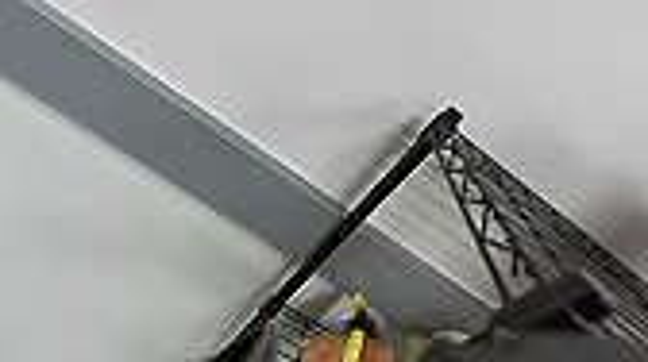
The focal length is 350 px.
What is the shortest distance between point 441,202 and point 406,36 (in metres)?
0.255

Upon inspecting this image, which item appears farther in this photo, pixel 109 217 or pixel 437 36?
pixel 109 217

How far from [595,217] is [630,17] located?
29.8 centimetres

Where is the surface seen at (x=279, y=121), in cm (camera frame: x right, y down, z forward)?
(-5.9, -10.3, 51.5)

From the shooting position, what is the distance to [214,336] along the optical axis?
0.745 m

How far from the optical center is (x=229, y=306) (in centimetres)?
69.7

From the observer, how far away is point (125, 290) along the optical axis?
0.707m

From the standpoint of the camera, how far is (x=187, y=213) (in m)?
0.605

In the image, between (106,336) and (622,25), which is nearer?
(622,25)

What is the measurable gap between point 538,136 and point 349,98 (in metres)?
0.285

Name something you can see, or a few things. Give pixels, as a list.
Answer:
- shelf post (368, 206)

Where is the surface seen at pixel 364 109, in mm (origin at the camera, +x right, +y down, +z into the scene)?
(66, -118, 503)

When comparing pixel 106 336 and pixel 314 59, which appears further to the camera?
pixel 106 336

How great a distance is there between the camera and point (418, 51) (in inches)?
18.34

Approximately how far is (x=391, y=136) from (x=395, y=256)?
0.671 feet

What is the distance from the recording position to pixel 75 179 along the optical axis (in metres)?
0.584

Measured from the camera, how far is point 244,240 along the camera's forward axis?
0.620 metres

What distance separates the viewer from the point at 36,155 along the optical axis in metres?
0.561
